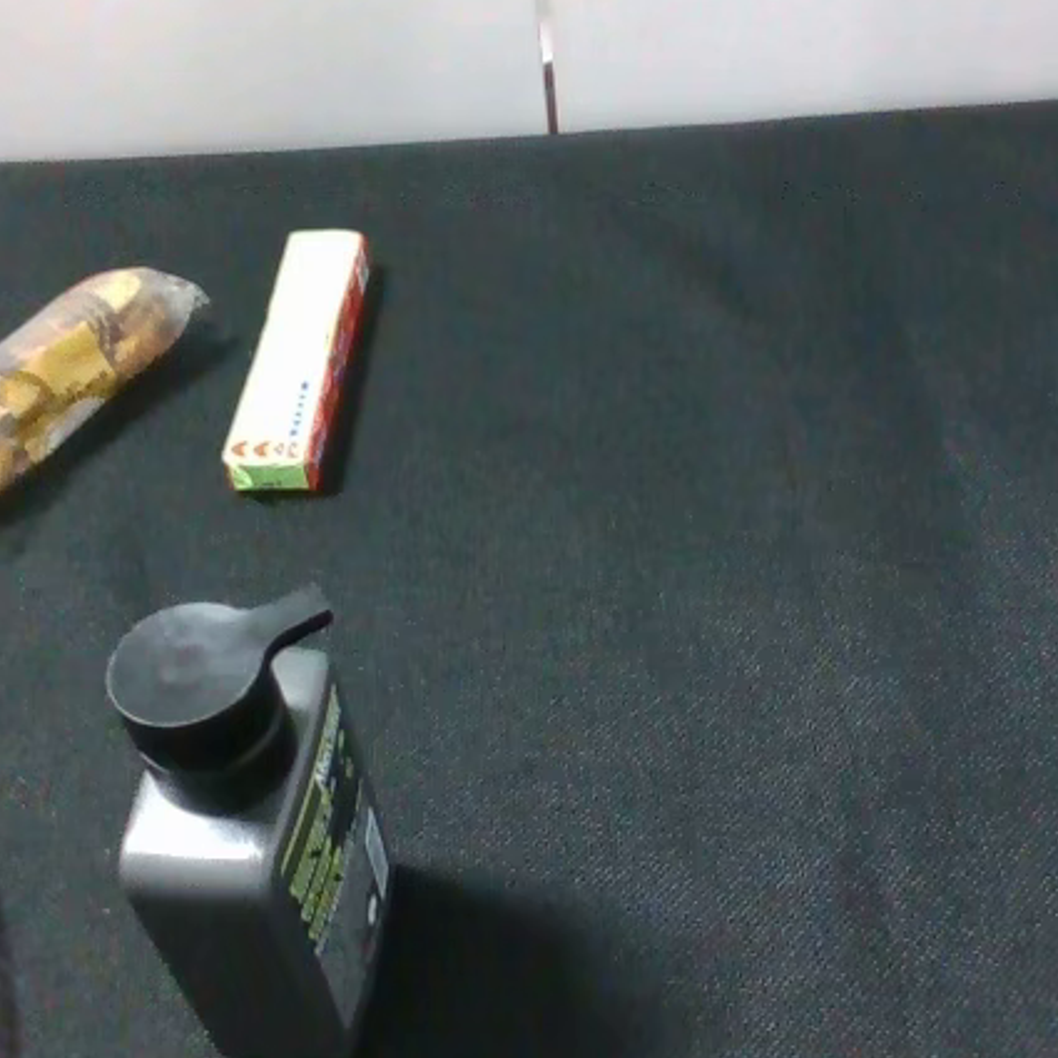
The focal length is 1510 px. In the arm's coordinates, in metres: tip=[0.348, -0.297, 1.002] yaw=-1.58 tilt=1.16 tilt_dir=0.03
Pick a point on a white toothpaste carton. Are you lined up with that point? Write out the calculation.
White toothpaste carton: pixel (285, 414)
Where the gripper would land if lowered vertically: below the picture
Gap right in the picture ≈ -0.102 m
Gap up in the picture ≈ 0.347 m
Picture right, in the arm's axes = (cos(yaw), sin(yaw)) = (cos(-1.58), sin(-1.58)) = (-0.009, -1.000)
Picture up, in the arm's axes = (-sin(yaw), cos(yaw)) = (1.000, -0.009)
Move = gap right × picture right + gap up × picture up = -0.102 × (-0.009, -1.000) + 0.347 × (1.000, -0.009) = (0.348, 0.099) m
Goal = tip + move = (0.348, -0.297) + (0.348, 0.099) = (0.696, -0.198) m
Length of the move = √(0.348² + 0.099²) = 0.362 m
Lined up (within 0.02 m)? 0.362 ≥ 0.02, so no
